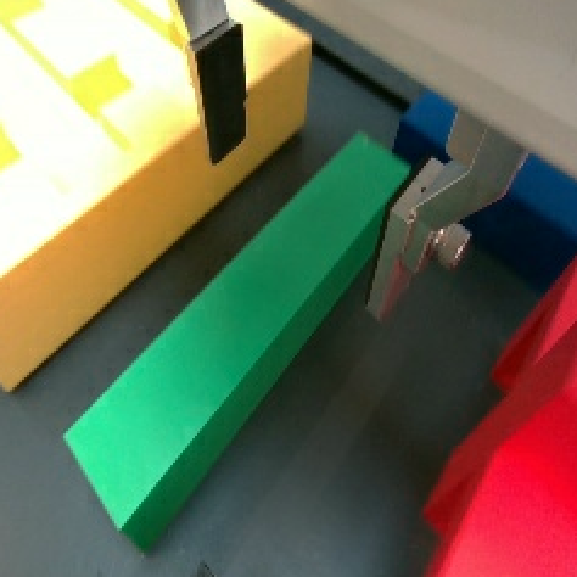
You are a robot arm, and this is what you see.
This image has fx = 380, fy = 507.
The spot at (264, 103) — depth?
24.0 centimeters.
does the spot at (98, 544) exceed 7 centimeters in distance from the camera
Yep.
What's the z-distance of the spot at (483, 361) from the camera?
21.2 centimeters.
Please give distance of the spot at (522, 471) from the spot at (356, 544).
7.7 centimeters.
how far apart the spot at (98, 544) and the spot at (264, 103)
19.9 centimeters.
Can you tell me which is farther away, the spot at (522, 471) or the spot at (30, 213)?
The spot at (30, 213).
